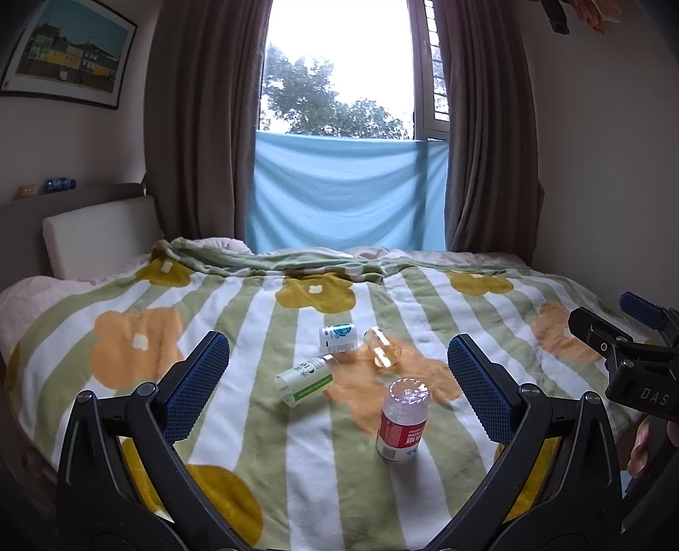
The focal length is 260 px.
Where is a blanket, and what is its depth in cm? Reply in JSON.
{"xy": [263, 428], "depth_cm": 33.5}
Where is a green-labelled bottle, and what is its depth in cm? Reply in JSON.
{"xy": [304, 380], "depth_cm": 38.7}
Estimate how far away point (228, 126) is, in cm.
98.0
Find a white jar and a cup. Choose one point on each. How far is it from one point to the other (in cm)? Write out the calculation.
White jar: at (338, 338), depth ≈ 52.7 cm
Cup: at (382, 352), depth ≈ 50.5 cm
Gap across the image ≈ 9.4 cm
Depth gap = 52.7 - 50.5 = 2.2 cm
Distance = sqrt(gap across the image^2 + depth gap^2) = sqrt(9.4^2 + 2.2^2) = 9.7 cm
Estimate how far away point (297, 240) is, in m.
1.38
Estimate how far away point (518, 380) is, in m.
0.40
